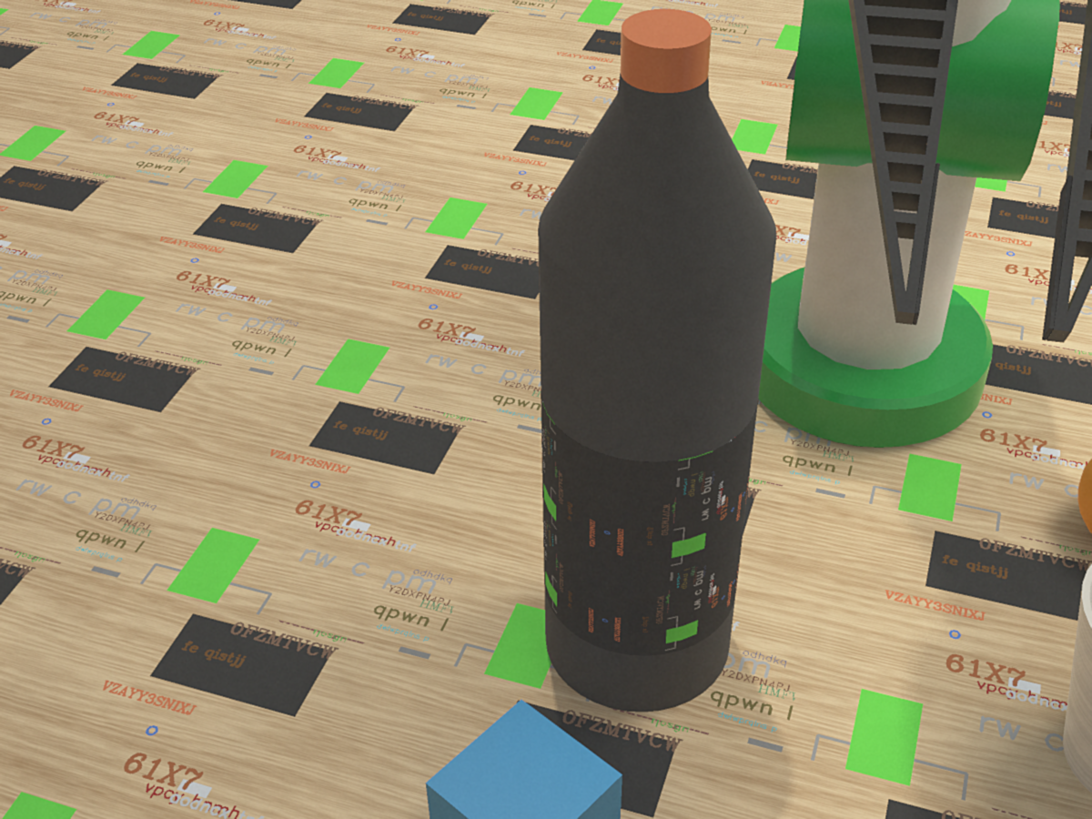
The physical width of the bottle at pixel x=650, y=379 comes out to 85mm.
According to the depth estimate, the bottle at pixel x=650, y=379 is 505mm from the camera.
